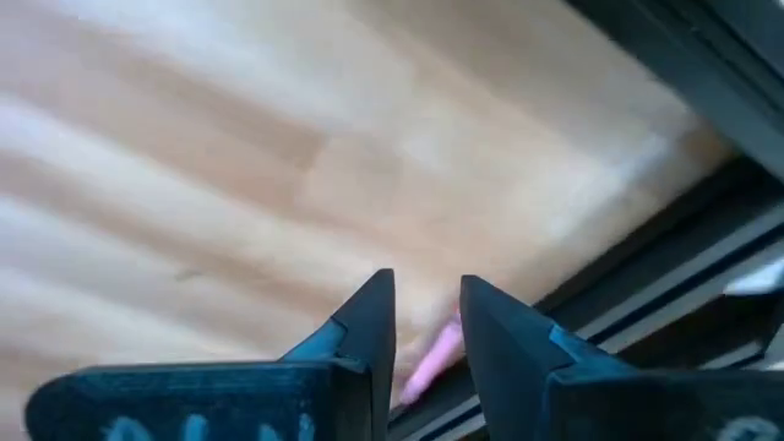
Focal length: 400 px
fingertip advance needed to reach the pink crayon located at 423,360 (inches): 2.1
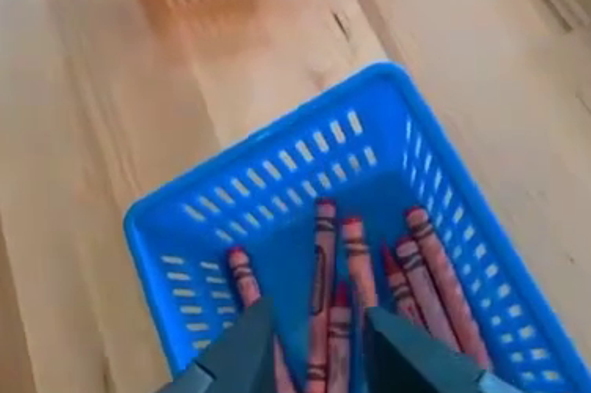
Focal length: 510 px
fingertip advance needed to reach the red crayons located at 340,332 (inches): 3.2
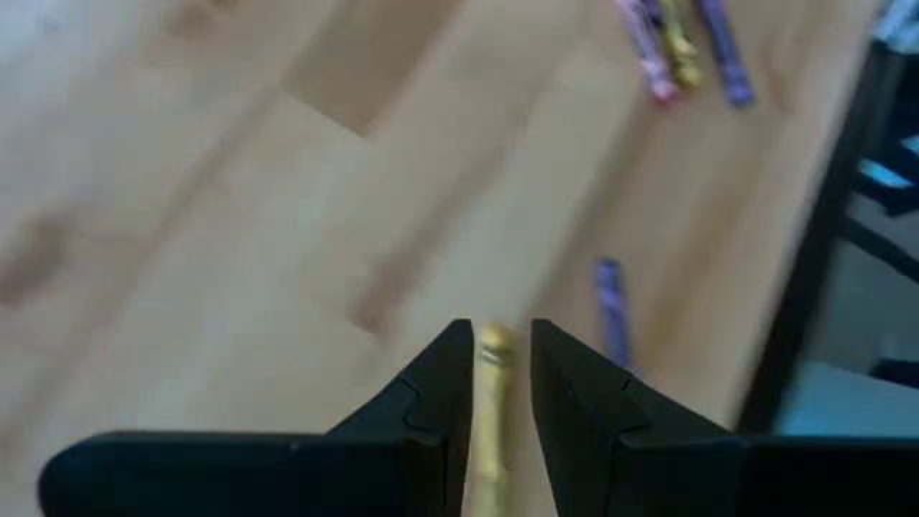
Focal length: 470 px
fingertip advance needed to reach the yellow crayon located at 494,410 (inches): 1.8
